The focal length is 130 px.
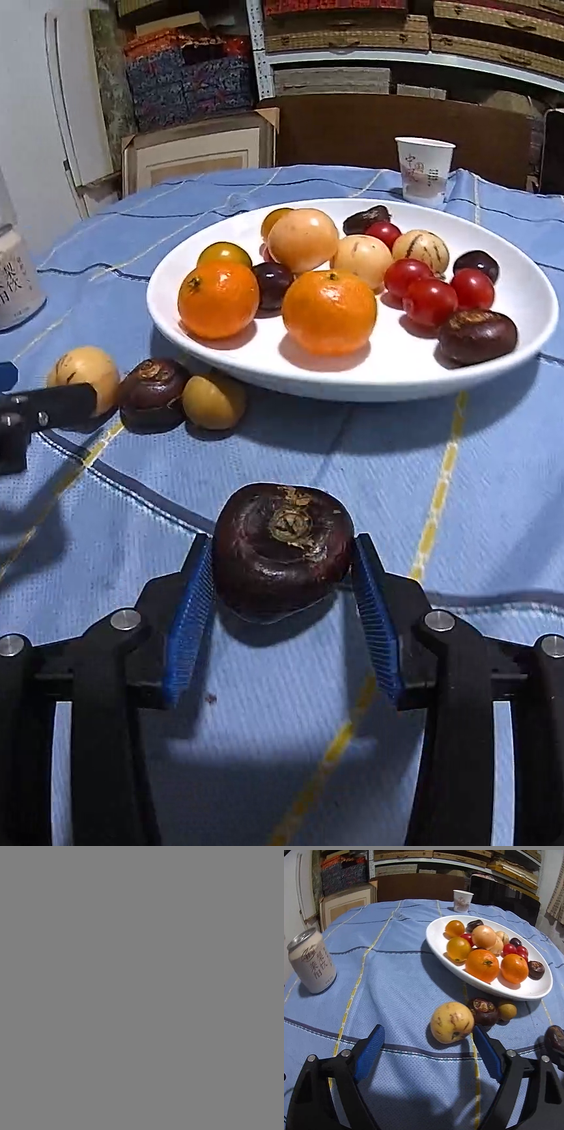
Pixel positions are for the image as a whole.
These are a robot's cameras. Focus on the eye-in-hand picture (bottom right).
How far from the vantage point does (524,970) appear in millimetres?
149

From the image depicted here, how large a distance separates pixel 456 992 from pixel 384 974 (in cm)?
10.2

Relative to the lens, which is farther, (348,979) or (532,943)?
(532,943)

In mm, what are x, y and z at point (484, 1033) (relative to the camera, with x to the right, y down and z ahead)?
(47, 34, 91)

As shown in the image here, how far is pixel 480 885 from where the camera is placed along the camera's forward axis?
2079 mm

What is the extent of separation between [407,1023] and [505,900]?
2737 millimetres

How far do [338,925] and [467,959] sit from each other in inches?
15.41

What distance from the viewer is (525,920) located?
107.4 cm

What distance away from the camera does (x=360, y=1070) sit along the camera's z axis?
0.197 feet

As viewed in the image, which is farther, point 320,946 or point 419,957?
point 419,957

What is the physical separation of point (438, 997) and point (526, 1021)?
0.435 ft

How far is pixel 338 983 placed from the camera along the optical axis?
17.8 centimetres

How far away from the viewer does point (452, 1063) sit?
114mm

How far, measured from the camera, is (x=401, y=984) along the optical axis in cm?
17.5

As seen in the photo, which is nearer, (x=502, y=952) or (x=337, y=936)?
(x=502, y=952)

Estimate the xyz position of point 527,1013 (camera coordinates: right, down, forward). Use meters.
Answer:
(0.154, 0.035, 0.151)

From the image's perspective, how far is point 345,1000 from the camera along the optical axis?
15.8 centimetres
